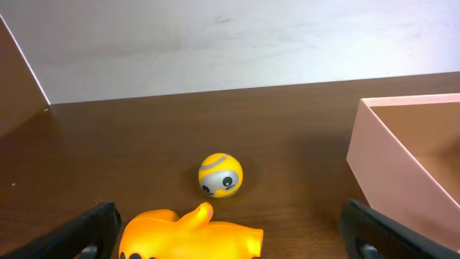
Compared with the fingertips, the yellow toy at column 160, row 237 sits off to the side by 6 cm left.
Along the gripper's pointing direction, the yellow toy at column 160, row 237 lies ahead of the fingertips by 8 cm.
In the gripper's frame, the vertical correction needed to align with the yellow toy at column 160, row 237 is 11 cm down.
